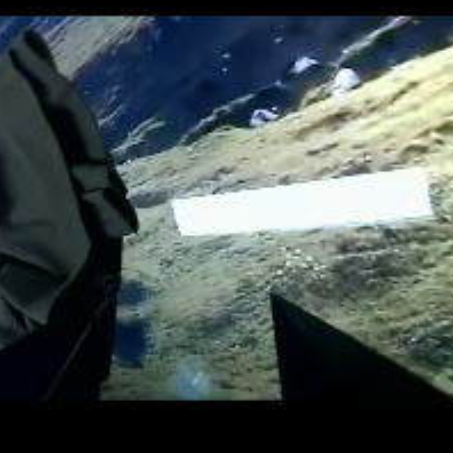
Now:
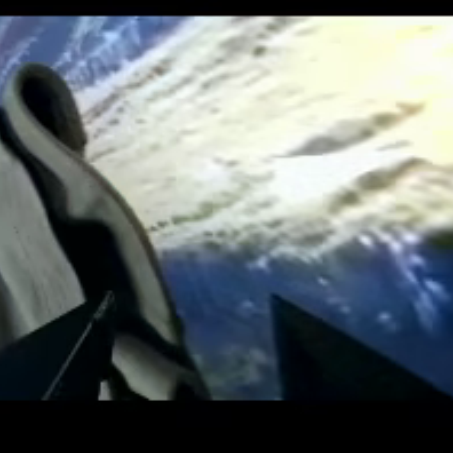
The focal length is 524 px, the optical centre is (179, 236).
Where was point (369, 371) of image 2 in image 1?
on the gripper
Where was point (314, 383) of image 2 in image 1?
on the gripper
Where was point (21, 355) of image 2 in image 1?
on the gripper
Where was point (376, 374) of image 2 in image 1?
on the gripper
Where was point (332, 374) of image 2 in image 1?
on the gripper
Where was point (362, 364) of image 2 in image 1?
on the gripper
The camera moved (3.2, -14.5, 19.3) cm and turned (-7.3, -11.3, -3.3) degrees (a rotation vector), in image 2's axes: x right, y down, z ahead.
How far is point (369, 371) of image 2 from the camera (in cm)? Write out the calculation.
In image 1: it moves with the camera, so can't triangulate
Depth: about 13.0 cm
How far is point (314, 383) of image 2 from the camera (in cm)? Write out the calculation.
In image 1: it moves with the camera, so can't triangulate
Depth: about 14.4 cm
